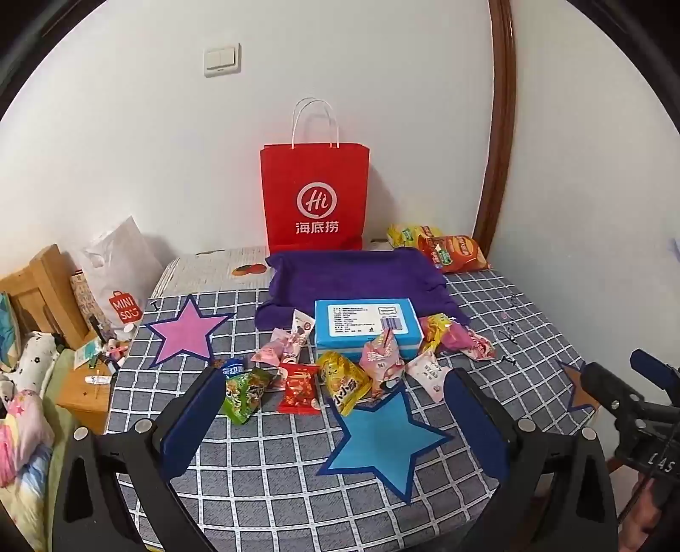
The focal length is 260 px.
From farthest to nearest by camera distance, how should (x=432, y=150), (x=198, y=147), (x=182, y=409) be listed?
1. (x=432, y=150)
2. (x=198, y=147)
3. (x=182, y=409)

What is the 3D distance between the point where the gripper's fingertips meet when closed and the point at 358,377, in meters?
0.23

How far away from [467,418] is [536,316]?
0.59 m

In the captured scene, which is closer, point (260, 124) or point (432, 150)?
point (260, 124)

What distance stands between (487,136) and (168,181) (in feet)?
3.10

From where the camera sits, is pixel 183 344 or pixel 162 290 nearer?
pixel 183 344

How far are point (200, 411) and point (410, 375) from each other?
1.117 ft

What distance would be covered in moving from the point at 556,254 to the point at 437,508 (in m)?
0.69

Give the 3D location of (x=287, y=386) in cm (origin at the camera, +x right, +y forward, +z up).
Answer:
(-6.4, 32.8, -12.1)

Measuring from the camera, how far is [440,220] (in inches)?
30.50

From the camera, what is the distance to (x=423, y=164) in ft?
2.14

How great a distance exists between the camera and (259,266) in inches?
23.97

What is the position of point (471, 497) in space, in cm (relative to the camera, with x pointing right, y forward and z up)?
(16.2, 20.8, -24.2)

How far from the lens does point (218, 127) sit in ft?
1.58

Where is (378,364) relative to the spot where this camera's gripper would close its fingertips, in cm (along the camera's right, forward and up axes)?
(5.5, 19.0, -5.3)

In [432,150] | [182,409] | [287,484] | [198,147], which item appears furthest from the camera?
[432,150]

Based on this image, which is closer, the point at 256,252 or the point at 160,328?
the point at 160,328

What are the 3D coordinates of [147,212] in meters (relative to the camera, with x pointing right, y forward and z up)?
(-0.513, 0.552, 0.225)

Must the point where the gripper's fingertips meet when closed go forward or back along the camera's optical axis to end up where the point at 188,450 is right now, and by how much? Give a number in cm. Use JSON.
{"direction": "back", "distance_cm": 6.5}

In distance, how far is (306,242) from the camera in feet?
1.95

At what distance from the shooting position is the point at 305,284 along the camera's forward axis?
1.789 feet

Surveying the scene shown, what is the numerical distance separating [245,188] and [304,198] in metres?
0.19

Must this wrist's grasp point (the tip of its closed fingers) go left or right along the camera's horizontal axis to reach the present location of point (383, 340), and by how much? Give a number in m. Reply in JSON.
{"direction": "right", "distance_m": 0.065}

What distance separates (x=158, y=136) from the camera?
1.461ft

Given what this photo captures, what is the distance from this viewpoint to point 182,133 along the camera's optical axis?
1.524 feet

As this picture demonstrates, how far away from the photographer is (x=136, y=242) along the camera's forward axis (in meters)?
0.50

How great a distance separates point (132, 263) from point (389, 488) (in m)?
0.68
